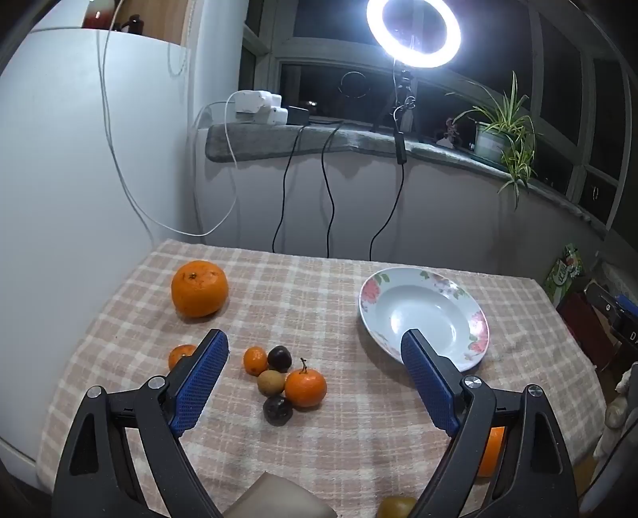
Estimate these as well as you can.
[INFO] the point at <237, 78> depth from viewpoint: 58.6 centimeters.
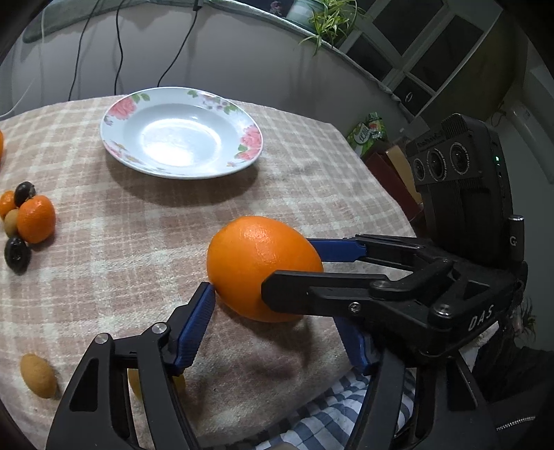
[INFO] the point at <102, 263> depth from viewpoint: 11.1 centimeters.
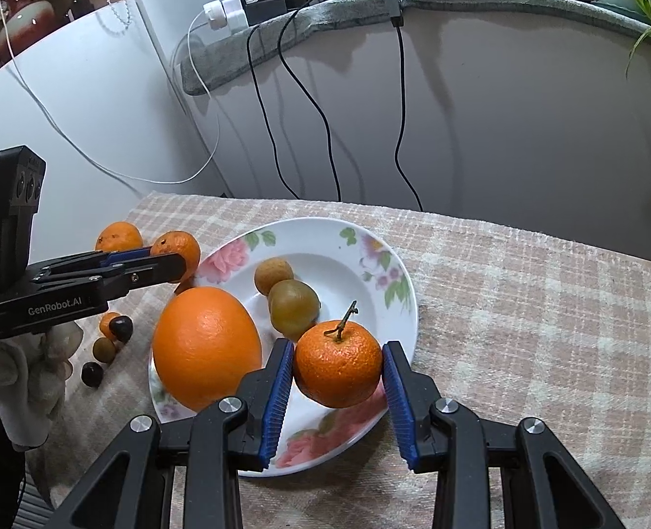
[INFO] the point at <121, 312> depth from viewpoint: 27.4 centimeters.
